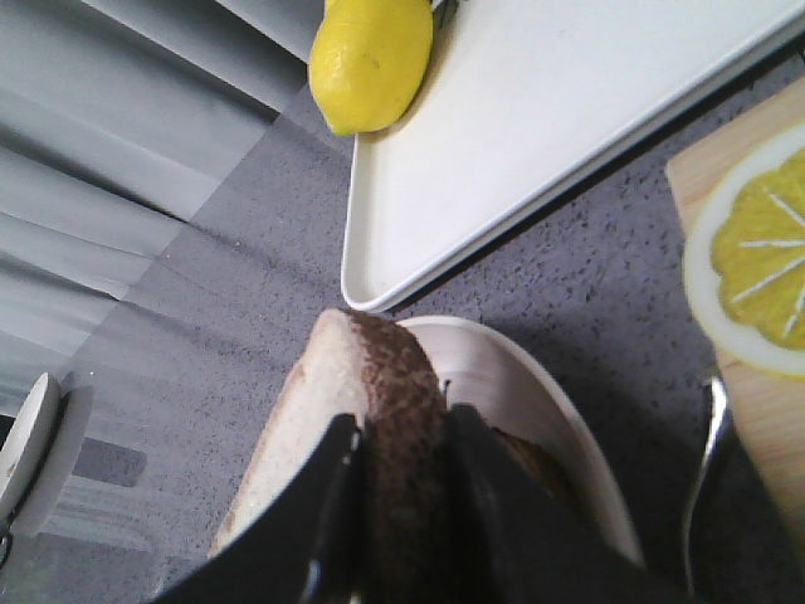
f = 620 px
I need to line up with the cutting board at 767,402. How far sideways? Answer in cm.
right 7.2
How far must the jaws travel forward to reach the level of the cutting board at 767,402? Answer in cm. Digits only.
1.3
